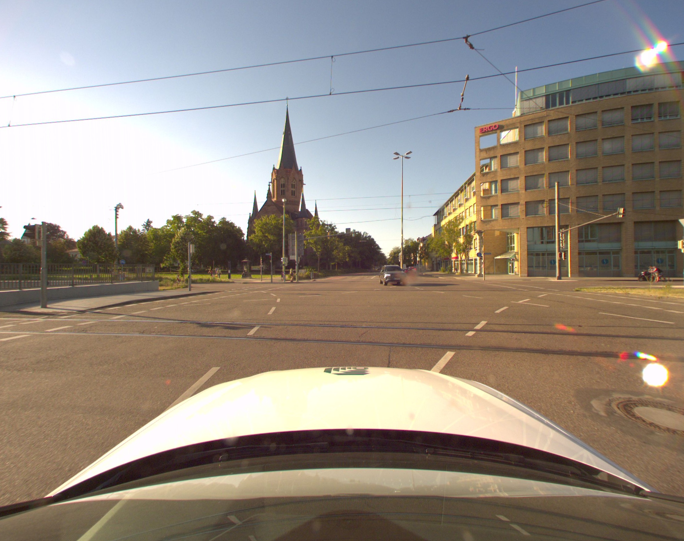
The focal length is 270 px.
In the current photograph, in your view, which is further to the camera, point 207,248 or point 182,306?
point 207,248

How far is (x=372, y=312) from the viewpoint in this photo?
8743 millimetres

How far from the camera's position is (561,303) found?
10.3m

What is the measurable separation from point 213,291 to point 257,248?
4948 centimetres

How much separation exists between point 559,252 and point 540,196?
8.80 m

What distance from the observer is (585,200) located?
114 ft

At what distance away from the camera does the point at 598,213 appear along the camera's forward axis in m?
34.1

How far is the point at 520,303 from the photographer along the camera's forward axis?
10.4 meters

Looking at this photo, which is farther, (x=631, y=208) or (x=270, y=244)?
(x=270, y=244)

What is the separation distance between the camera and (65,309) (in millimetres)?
10261

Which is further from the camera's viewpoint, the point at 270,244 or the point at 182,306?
the point at 270,244

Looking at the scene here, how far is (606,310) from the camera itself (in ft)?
28.5

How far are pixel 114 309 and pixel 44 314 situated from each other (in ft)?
6.28

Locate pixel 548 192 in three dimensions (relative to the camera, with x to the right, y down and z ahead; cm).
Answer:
(2748, -1027, 3601)

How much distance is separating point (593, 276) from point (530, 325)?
127ft

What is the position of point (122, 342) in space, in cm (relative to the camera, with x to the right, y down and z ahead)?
(-470, 151, 585)

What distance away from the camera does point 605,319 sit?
7.32 m

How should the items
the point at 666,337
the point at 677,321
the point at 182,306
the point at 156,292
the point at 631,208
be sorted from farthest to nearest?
the point at 631,208 > the point at 156,292 > the point at 182,306 > the point at 677,321 > the point at 666,337

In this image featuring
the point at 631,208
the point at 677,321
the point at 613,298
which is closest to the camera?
the point at 677,321

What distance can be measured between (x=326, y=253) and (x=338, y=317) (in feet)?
187

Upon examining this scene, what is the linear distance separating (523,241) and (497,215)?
4911 mm

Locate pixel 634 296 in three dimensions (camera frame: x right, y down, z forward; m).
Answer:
(13.36, 1.17, 12.45)

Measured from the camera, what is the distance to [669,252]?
34086 millimetres
